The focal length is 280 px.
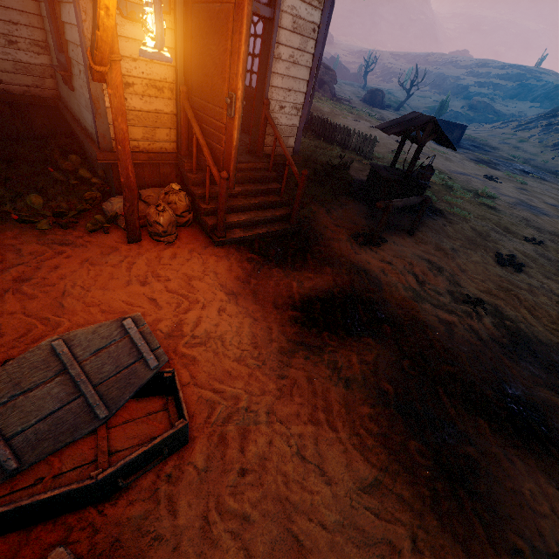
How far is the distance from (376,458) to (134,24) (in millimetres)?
5840

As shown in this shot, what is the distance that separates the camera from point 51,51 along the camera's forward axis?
578 cm

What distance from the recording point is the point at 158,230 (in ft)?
13.8

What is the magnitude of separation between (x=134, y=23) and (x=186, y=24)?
2.26ft

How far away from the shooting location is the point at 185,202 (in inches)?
180

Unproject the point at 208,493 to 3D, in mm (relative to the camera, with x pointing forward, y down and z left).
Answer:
(2008, 1534, 511)

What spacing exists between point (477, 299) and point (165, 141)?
6008 mm

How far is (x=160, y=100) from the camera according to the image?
4.40 m

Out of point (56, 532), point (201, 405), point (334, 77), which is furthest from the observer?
point (334, 77)

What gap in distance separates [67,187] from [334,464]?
6.07m

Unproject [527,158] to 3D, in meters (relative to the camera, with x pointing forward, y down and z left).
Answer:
(27.80, -12.03, -24.71)

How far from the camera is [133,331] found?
86.9 inches

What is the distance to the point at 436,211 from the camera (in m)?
8.64

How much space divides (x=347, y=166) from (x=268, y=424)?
998cm

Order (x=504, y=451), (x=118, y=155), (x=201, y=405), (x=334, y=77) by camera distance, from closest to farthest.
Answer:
(x=201, y=405) < (x=504, y=451) < (x=118, y=155) < (x=334, y=77)

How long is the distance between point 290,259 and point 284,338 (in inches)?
70.1

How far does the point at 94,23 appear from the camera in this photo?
8.16 ft

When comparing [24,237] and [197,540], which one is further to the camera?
[24,237]

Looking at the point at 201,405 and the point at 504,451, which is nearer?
the point at 201,405

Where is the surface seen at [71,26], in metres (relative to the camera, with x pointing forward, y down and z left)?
(3.93, -3.56, 2.93)

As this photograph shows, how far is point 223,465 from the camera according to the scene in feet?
7.06

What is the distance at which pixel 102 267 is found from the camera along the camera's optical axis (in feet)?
12.0

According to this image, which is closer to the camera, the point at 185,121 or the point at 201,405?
the point at 201,405
